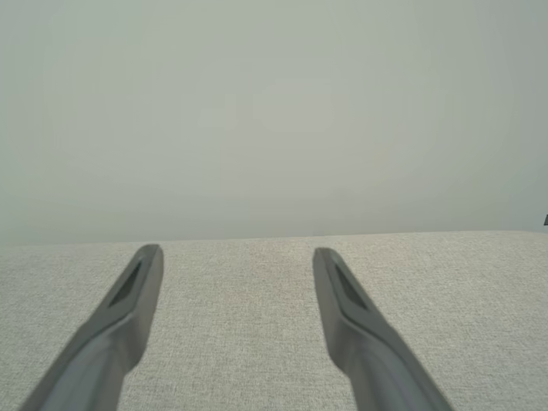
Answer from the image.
> From the camera, how far is pixel (x=401, y=144)?
63.7 centimetres
> How far from the camera would you say pixel (x=485, y=112) is?
61.1 centimetres
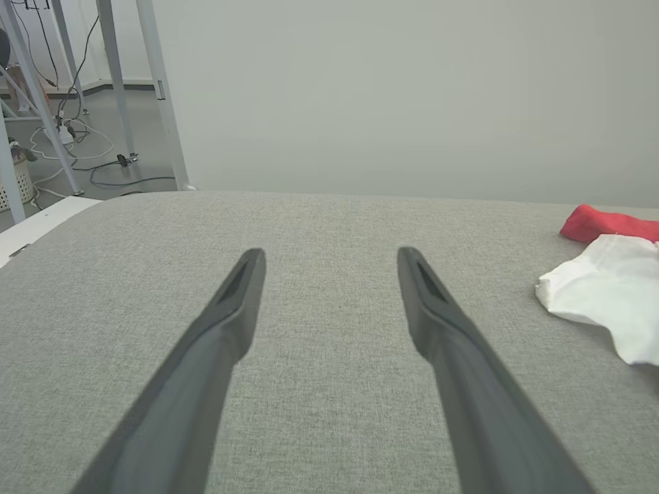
> From the camera, how far is pixel (x=284, y=81)?
57.9 centimetres
> How far from the camera would you say pixel (x=235, y=473) is?
17.6 centimetres
